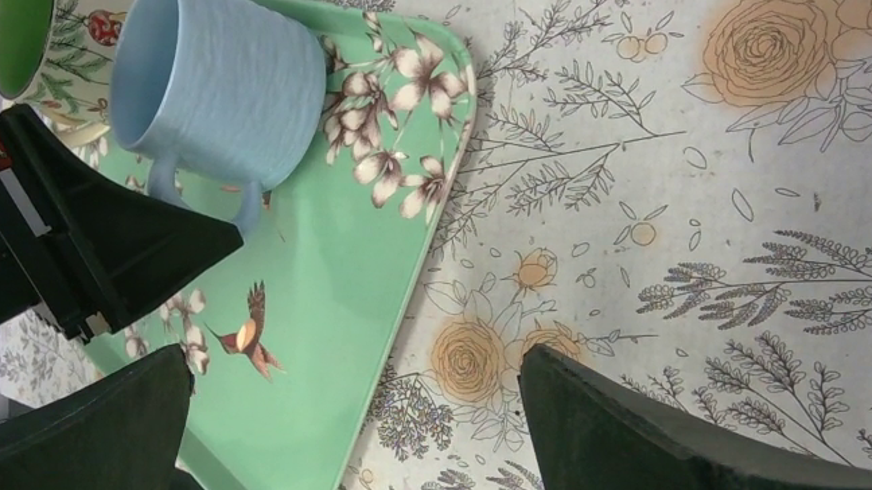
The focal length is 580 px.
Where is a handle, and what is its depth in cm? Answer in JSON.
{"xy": [163, 171], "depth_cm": 30.3}
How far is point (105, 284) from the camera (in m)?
0.248
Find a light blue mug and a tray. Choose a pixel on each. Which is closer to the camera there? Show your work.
Light blue mug: pixel (218, 78), depth ~ 29.0 cm
Tray: pixel (302, 300), depth ~ 34.8 cm
Compare the depths: 29.0 < 34.8
Closer: light blue mug
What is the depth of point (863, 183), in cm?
18.9
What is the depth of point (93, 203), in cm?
25.4
